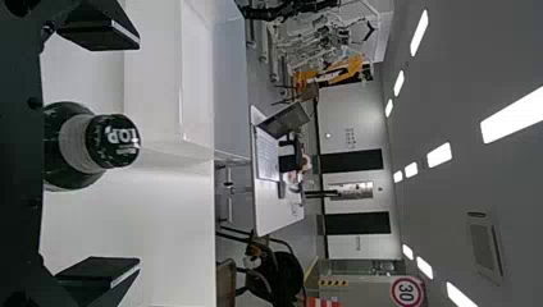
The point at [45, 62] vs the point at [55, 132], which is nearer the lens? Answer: the point at [55, 132]
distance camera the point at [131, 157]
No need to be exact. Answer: roughly 138 mm
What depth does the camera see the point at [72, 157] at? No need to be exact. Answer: roughly 121 mm
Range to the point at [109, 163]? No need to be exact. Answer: roughly 130 mm
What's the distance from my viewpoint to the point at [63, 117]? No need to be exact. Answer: roughly 125 mm
